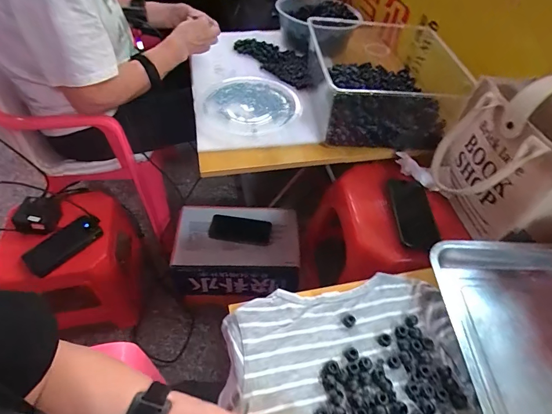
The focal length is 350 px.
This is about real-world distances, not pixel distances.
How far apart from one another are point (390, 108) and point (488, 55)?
3.642ft

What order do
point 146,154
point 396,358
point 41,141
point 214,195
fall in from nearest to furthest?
1. point 396,358
2. point 41,141
3. point 146,154
4. point 214,195

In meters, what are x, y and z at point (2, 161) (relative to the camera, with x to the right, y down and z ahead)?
(-1.011, -0.168, 1.281)

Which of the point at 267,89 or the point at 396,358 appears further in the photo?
the point at 267,89

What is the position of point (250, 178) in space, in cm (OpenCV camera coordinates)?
(-9.3, -10.3, 124.8)

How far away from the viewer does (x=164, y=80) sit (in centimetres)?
81.5

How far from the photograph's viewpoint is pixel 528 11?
1380 mm

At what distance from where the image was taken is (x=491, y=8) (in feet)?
4.53

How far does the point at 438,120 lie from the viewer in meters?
0.73

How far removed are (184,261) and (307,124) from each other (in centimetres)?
44.4

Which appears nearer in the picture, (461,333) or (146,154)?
(461,333)

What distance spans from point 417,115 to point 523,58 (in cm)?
114.5

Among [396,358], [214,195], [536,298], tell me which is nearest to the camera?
[396,358]

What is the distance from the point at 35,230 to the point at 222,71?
595mm

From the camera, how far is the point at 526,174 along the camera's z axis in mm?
527

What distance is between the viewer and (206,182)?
123.3 cm

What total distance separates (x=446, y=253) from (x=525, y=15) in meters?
1.44

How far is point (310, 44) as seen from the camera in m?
0.89

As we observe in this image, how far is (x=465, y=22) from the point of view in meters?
1.43

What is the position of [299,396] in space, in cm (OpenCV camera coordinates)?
(2.6, 21.2, 38.6)

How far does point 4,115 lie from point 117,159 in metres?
0.23

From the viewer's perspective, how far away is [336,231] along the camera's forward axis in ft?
2.83

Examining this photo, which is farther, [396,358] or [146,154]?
[146,154]
